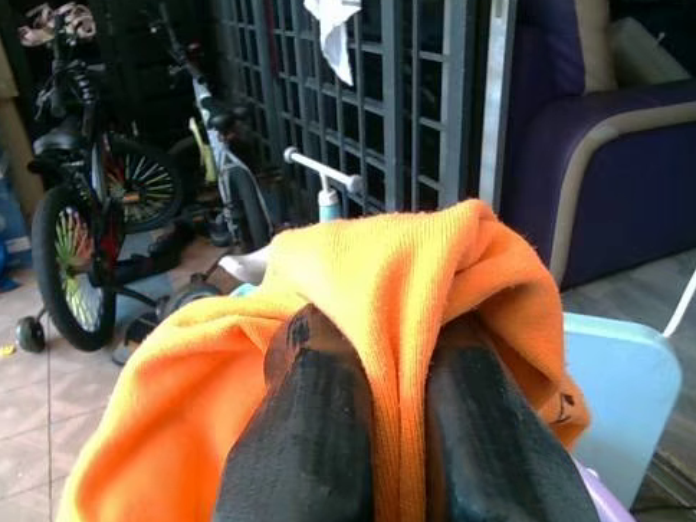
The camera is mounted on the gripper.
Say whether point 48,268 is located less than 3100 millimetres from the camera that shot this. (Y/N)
Y
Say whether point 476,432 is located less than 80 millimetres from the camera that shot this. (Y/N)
Y
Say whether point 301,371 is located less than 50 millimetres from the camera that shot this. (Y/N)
N
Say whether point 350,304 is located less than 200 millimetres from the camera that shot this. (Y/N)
Y
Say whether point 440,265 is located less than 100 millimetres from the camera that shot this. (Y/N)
Y
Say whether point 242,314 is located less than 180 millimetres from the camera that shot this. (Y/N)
Y
